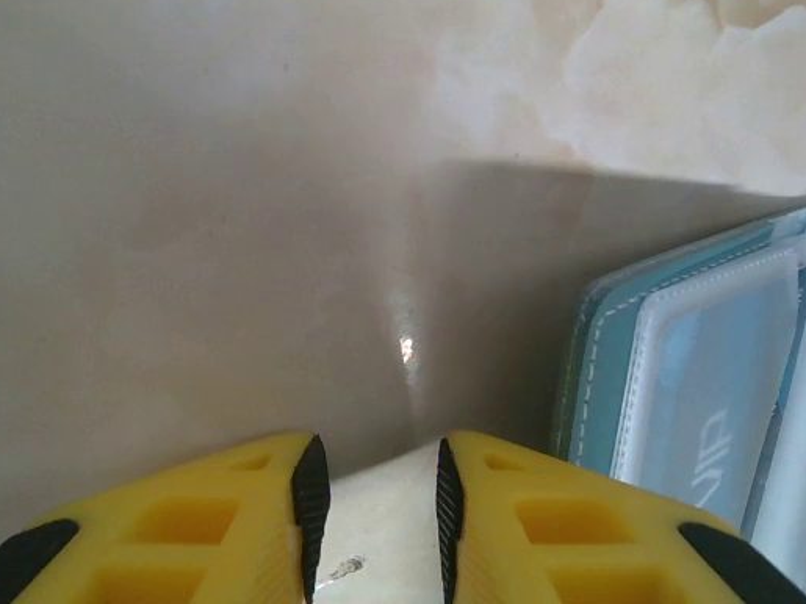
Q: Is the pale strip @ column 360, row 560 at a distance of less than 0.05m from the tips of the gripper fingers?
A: Yes
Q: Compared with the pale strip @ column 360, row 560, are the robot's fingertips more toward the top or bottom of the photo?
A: Top
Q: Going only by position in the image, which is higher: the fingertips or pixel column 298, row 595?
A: The fingertips
